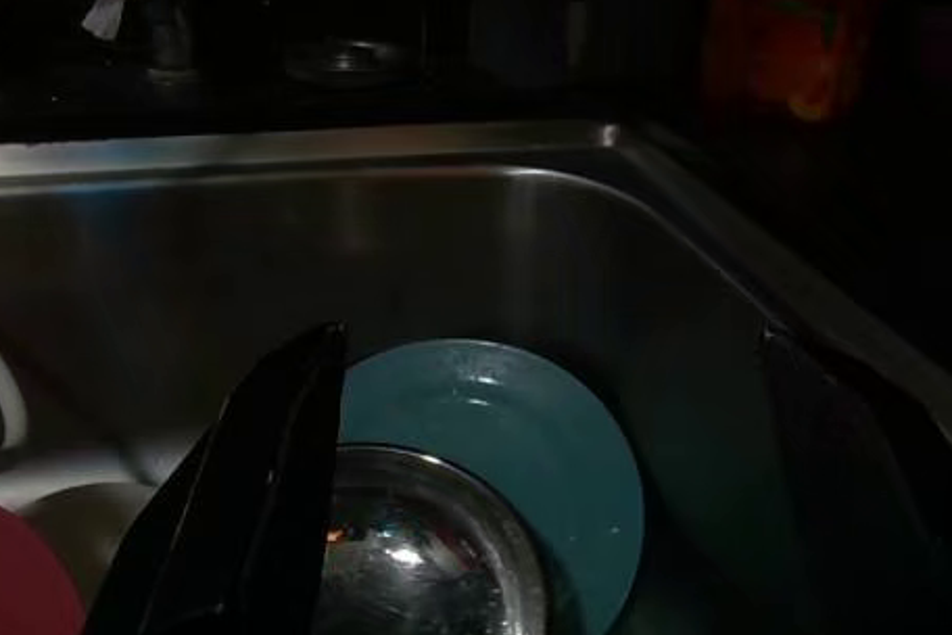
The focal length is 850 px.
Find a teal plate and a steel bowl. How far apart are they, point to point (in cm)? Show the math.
Teal plate: pixel (529, 425), depth ≈ 50.1 cm
Steel bowl: pixel (416, 573), depth ≈ 38.6 cm
Difference in the image plane ≈ 7.0 cm
Depth difference = 50.1 - 38.6 = 11.5 cm
Distance = √(difference in the image plane² + depth difference²) = √(7.0² + 11.5²) = 13.5 cm
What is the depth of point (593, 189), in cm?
47.5
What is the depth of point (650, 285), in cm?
44.5
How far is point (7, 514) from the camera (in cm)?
32.1
